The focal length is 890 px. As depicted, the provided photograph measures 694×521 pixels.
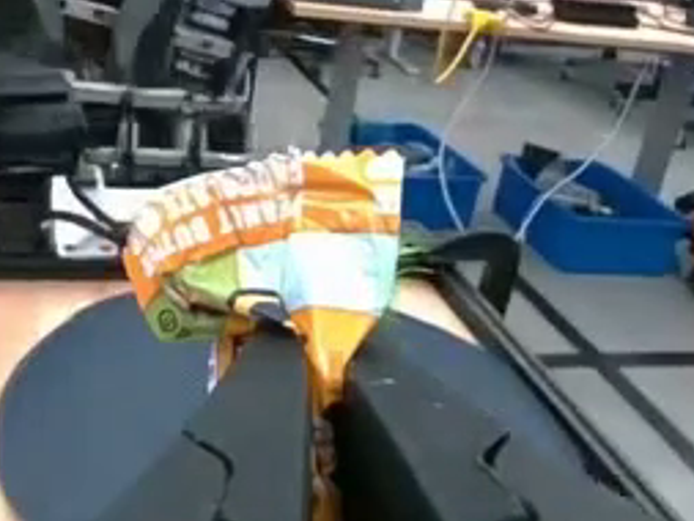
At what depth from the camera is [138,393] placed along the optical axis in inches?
23.09

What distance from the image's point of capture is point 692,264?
10.055ft

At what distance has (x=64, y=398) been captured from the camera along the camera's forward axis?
0.565 meters

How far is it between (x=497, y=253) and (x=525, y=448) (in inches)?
29.64

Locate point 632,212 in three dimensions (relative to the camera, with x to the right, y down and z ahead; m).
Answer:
(0.930, -0.164, 3.089)

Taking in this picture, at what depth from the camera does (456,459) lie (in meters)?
0.073

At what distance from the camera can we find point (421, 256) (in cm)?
81.2

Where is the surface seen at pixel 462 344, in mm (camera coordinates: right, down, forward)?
(87, 64, 717)

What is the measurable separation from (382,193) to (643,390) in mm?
2418

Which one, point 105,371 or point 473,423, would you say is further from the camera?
point 105,371

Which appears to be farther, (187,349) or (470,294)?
(470,294)

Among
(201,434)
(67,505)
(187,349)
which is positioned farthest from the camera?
(187,349)

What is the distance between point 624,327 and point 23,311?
2.279 metres

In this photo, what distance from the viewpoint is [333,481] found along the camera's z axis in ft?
0.311

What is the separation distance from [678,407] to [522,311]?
49.0cm

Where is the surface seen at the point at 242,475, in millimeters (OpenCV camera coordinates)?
(-8, 16, 67)

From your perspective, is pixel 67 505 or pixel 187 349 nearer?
pixel 67 505

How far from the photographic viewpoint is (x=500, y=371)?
2.255 ft

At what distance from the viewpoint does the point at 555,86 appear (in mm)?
4586

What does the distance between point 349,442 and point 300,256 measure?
1.00 inches

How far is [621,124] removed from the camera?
12.581 feet

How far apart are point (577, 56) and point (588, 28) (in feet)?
8.647

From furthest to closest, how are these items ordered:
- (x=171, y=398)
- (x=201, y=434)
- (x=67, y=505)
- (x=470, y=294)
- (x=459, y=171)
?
(x=459, y=171)
(x=470, y=294)
(x=171, y=398)
(x=67, y=505)
(x=201, y=434)
